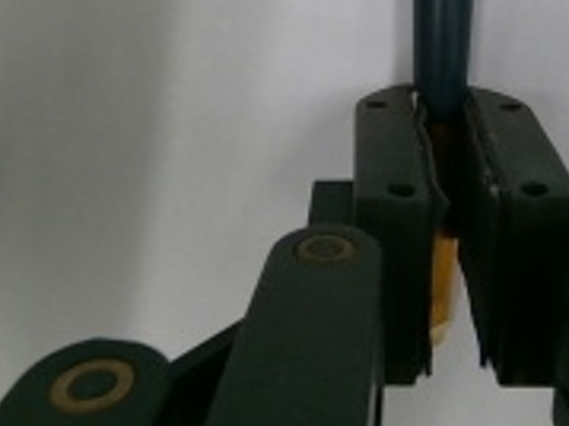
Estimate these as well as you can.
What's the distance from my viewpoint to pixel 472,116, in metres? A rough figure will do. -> Depth: 0.09 m.
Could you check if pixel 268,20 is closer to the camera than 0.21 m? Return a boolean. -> True
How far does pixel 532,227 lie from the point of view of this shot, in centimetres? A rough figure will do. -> Estimated at 7 cm.
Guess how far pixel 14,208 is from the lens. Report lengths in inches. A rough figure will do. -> 5 in or so.
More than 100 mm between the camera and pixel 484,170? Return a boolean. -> False
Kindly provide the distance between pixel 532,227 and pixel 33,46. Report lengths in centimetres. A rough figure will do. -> Around 8 cm.
